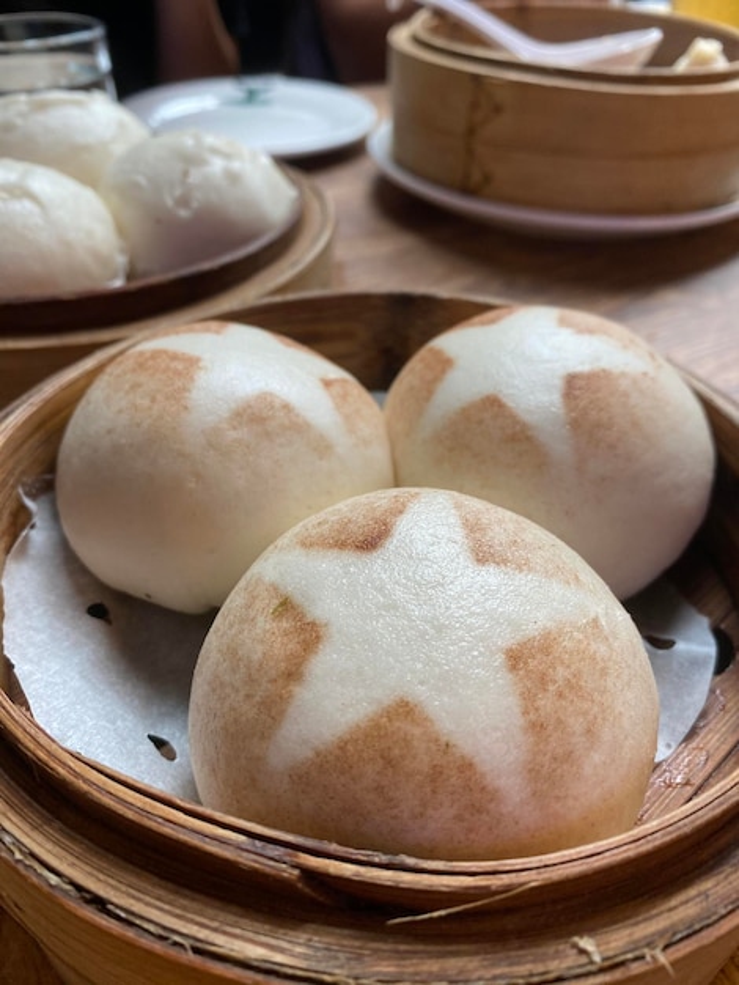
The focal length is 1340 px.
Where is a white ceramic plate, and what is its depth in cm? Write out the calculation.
Pixel: (260, 110)
Edges: (125, 101), (373, 120)
Apparent size = sqrt((373 - 125)**2 + (120 - 101)**2) = 249 px
True size ~ 15.5 cm
Distance = focal length * true size / apparent size = 1340 * 15.5 / 249 = 83.4 cm
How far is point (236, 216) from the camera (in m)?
0.601
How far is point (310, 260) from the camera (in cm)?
60.2
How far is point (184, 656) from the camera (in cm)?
48.3
